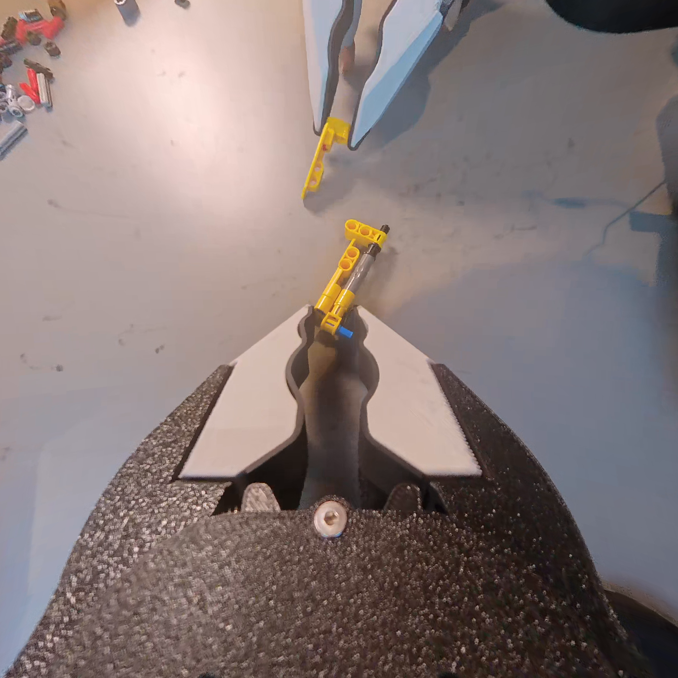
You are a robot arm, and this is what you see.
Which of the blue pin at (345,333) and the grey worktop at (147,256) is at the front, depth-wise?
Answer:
blue pin
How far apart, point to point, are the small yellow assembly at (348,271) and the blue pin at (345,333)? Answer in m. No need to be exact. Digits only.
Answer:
0.03
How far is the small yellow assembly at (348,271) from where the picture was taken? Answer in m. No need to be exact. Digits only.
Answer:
0.15
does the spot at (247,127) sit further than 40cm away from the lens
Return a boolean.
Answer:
False
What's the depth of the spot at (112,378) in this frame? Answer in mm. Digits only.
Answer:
147
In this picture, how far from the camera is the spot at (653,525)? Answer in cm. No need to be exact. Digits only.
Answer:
14
